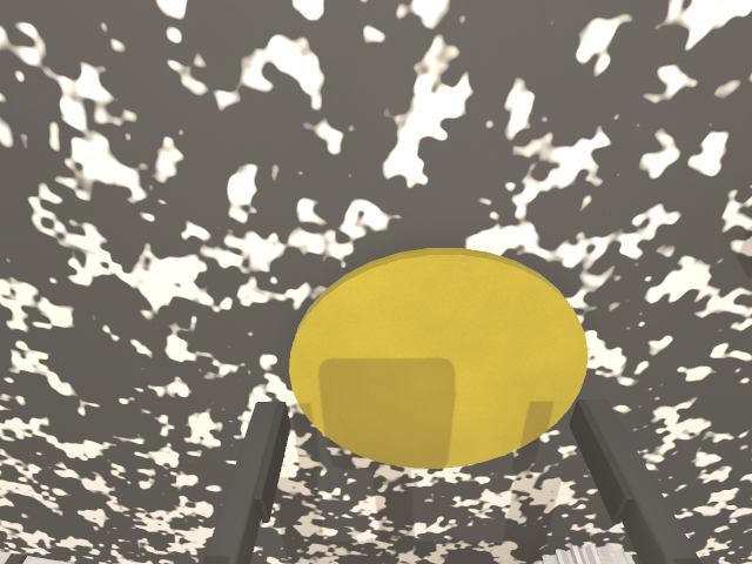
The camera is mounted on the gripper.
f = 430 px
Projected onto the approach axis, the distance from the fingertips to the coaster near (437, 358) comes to 2.7 centimetres.
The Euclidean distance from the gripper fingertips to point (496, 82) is 8.1 centimetres.
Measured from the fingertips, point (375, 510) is 10.9 centimetres away.
